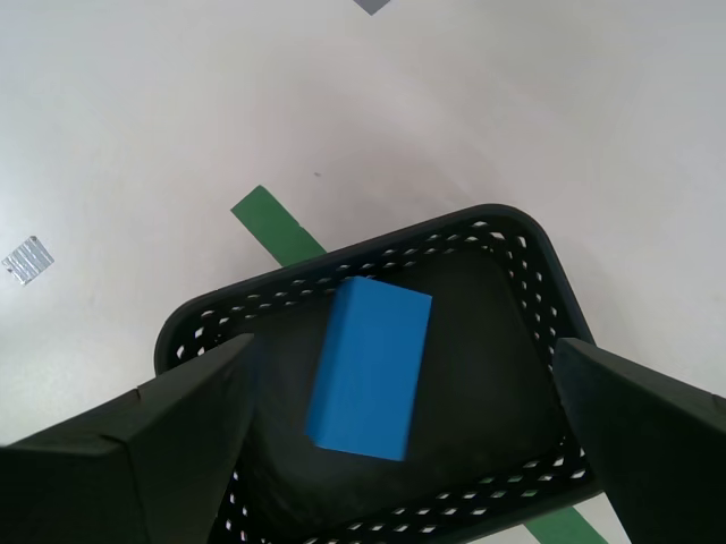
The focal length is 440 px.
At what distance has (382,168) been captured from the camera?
277mm

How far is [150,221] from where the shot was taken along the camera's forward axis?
276mm

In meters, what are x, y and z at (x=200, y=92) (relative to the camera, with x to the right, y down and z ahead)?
(-0.115, -0.123, 0.295)

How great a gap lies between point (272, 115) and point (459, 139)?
0.12 metres

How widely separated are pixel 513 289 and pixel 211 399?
0.21m

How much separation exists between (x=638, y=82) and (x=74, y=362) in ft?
1.29

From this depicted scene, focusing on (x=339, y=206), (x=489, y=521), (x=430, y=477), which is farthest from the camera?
(x=339, y=206)

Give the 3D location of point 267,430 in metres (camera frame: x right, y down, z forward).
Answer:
(-0.058, 0.087, 0.244)

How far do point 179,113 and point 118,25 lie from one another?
0.294 ft

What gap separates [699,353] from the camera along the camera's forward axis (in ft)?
0.81

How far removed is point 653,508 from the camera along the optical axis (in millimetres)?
74

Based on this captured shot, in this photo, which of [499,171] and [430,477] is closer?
[430,477]

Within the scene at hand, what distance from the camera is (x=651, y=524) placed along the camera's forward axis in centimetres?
7.4

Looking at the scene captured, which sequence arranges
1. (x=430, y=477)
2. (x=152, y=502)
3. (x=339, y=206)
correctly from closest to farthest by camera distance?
(x=152, y=502)
(x=430, y=477)
(x=339, y=206)

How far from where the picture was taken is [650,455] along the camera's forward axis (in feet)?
0.24

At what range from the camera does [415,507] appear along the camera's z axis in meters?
0.23

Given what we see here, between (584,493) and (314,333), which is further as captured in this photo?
(314,333)

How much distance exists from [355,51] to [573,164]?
6.36 inches

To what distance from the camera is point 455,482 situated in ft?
0.77

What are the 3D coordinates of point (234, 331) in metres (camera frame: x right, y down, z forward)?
(-0.079, 0.033, 0.254)

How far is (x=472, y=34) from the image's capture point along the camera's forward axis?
0.29m

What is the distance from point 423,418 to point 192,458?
0.19 m

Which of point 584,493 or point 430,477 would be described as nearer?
point 584,493
